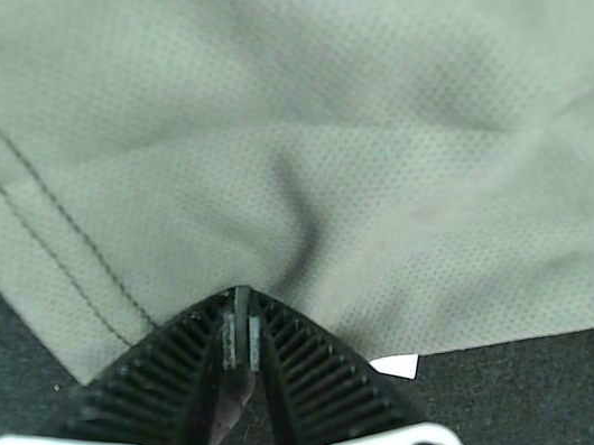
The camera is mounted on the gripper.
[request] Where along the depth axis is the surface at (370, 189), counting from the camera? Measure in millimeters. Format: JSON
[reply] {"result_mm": 124}
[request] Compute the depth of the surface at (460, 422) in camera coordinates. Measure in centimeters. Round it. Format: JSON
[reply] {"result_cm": 16}
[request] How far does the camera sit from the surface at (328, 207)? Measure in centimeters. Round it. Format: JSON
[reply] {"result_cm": 13}
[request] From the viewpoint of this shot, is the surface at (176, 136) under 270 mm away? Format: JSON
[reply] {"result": true}
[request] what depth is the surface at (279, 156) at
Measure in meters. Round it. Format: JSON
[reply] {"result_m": 0.12}
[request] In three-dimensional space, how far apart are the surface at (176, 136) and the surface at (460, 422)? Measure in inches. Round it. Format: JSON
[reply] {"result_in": 5}
